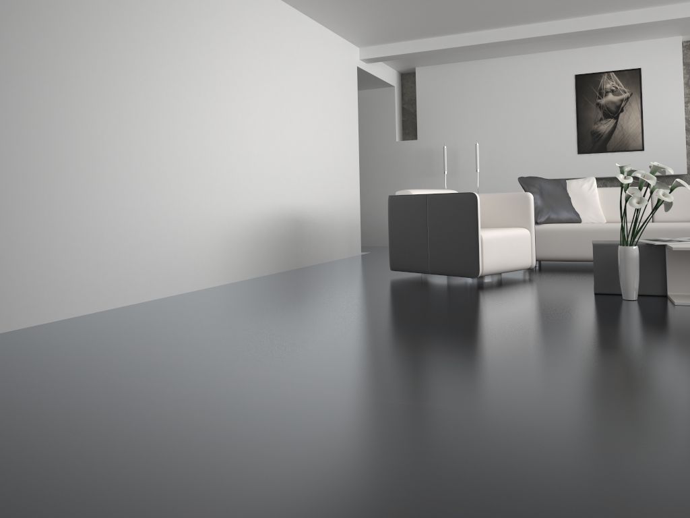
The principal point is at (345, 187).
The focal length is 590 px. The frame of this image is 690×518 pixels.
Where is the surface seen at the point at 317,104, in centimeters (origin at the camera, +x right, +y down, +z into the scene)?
(-28, -86, 613)

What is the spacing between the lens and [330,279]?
4713mm

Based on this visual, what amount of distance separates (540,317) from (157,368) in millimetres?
1855

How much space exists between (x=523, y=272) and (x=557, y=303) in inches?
61.9

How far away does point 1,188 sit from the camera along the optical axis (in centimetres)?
290

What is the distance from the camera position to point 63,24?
3264 mm

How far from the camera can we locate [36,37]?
3.11m

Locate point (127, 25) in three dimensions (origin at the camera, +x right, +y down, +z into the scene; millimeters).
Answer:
(-1359, -1011, 3710)

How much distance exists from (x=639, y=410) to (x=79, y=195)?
2914 millimetres

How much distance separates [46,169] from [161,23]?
1366mm

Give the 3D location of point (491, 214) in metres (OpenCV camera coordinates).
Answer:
(1.22, 0.22, 4.92)

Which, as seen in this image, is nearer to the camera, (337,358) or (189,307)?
(337,358)

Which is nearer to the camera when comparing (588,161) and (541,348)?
(541,348)

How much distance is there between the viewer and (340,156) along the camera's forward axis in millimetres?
6619

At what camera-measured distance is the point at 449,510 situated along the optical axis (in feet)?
3.66

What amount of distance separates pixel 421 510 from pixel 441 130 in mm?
7257

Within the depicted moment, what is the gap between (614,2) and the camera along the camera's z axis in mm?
5763

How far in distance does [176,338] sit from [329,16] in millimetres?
4163

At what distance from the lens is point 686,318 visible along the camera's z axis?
2883 mm

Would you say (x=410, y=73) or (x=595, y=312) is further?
(x=410, y=73)

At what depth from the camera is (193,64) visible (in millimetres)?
4294

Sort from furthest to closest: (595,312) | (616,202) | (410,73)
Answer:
(410,73) > (616,202) > (595,312)

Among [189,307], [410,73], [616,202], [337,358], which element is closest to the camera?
[337,358]
